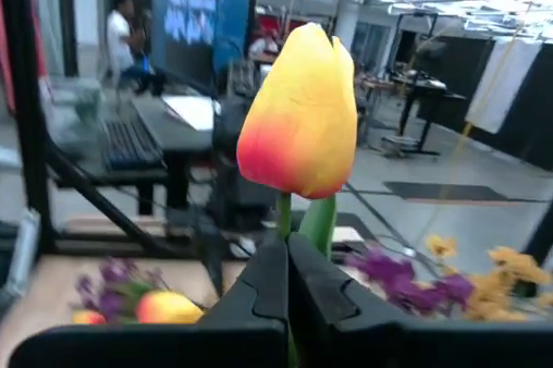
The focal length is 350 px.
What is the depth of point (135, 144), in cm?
110.9
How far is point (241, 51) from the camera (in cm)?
94.0
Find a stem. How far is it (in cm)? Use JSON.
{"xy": [285, 197], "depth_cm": 10.7}
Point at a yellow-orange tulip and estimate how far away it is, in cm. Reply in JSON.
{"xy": [295, 150], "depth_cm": 9.3}
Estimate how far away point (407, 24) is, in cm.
515.3
